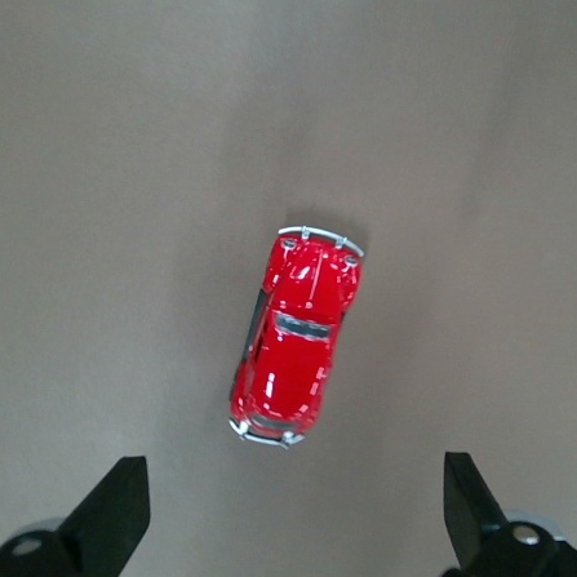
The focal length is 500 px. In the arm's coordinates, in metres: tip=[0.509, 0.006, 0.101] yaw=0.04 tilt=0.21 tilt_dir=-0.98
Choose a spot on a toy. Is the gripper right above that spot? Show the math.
Toy: pixel (296, 337)
Going straight down, the gripper lands at: (290, 364)
Gap right in the picture ≈ 0.004 m
Gap up in the picture ≈ 0.013 m
Picture right, in the arm's axes = (cos(yaw), sin(yaw)) = (cos(0.04), sin(0.04)) = (0.999, 0.040)
Picture up, in the arm's axes = (-sin(yaw), cos(yaw)) = (-0.040, 0.999)
Move = gap right × picture right + gap up × picture up = 0.004 × (0.999, 0.040) + 0.013 × (-0.040, 0.999) = (0.003, 0.013) m
Goal = tip + move = (0.509, 0.006) + (0.003, 0.013) = (0.512, 0.019) m
Length of the move = √(0.003² + 0.013²) = 0.013 m
Lined up (within 0.02 m)? 0.013 < 0.02, so yes
